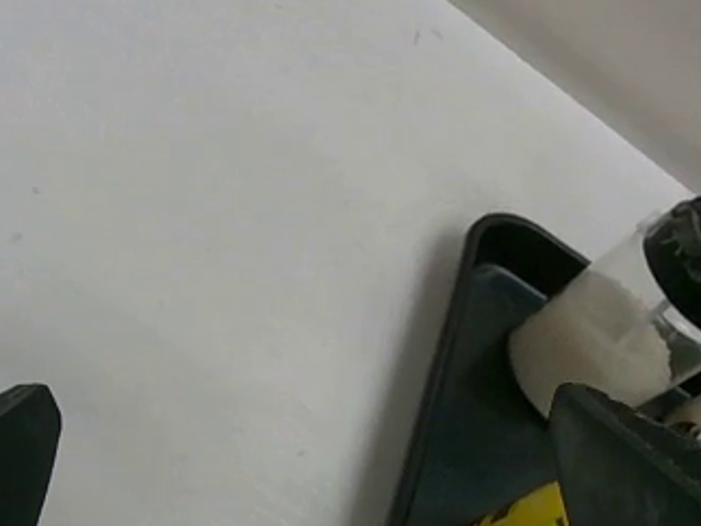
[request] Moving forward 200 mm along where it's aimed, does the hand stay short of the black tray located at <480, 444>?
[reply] no
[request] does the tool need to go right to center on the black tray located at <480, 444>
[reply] yes
